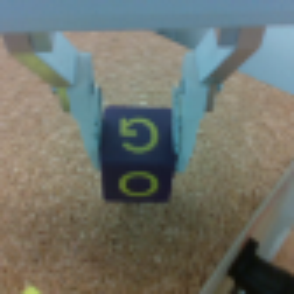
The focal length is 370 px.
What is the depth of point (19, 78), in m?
0.316
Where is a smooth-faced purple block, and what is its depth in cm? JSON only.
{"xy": [138, 159], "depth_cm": 17.6}
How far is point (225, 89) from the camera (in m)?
0.300
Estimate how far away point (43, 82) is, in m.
0.312
